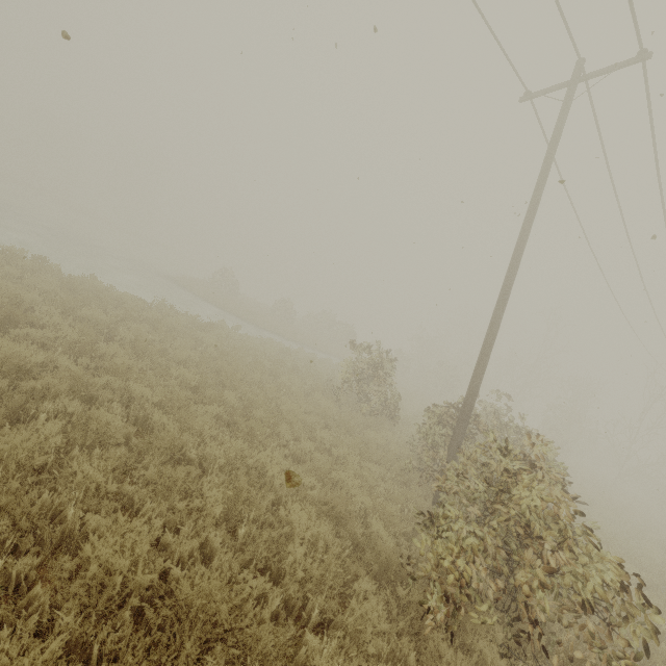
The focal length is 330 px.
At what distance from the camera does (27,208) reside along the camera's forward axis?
29.0 meters

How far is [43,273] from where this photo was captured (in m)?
10.8

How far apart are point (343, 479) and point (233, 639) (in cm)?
389

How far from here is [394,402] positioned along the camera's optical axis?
12.5 meters

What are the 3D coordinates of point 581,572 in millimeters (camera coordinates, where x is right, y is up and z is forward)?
(2936, -2838, 3939)

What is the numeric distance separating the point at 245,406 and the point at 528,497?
627 centimetres

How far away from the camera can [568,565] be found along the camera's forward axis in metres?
3.79

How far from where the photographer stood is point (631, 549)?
470 inches

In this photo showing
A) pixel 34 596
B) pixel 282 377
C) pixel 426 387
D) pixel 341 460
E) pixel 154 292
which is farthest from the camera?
pixel 426 387

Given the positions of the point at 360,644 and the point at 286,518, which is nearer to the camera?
the point at 360,644

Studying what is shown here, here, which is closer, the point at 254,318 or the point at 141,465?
the point at 141,465

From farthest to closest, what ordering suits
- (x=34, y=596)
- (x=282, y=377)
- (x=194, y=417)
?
(x=282, y=377), (x=194, y=417), (x=34, y=596)

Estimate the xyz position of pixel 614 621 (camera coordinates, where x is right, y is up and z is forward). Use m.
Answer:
(3.48, -3.57, 4.11)

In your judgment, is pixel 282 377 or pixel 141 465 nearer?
pixel 141 465

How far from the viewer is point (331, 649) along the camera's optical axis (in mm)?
3367

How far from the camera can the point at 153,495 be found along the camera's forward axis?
4172 mm

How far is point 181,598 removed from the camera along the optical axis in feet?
9.60

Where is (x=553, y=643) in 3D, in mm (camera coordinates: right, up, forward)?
(3271, -4617, 4949)

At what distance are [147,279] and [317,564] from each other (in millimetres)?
22943
